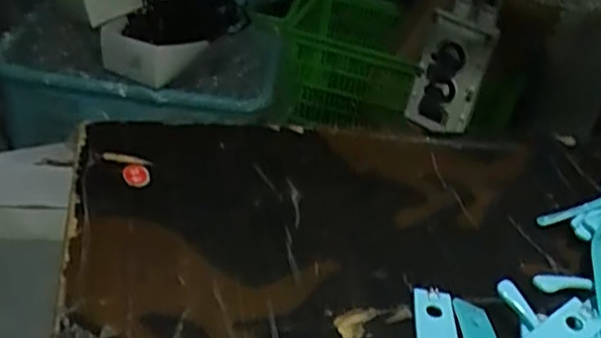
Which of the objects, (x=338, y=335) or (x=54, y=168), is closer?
(x=338, y=335)

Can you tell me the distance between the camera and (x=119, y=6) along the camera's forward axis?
1.469 meters

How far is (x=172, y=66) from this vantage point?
4.692ft

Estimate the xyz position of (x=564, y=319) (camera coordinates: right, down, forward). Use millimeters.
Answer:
(130, 74, 332)

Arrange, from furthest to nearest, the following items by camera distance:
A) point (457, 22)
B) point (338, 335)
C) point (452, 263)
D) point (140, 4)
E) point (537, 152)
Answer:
1. point (140, 4)
2. point (457, 22)
3. point (537, 152)
4. point (452, 263)
5. point (338, 335)

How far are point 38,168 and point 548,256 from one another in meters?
1.243

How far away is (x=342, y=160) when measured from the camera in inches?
18.44

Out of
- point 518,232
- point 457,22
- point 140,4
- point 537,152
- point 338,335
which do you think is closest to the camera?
point 338,335

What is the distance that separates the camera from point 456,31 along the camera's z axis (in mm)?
956

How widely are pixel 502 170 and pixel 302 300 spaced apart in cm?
20.7

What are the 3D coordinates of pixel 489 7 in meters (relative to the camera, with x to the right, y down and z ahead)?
(0.260, -0.221, 0.937)

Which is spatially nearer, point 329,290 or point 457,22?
point 329,290

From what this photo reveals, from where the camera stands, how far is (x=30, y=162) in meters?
1.465

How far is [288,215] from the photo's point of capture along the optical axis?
1.303 feet

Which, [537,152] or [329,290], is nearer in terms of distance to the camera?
[329,290]

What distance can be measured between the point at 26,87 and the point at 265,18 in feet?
1.926

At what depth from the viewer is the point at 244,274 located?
356mm

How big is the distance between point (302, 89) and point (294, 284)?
1.396 meters

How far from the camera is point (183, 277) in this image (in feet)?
1.131

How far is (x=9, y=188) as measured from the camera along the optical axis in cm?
146.0

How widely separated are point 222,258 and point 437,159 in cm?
18.3

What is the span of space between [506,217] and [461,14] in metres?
0.567

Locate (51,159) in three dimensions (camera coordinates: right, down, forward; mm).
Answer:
(-560, -21, 1522)
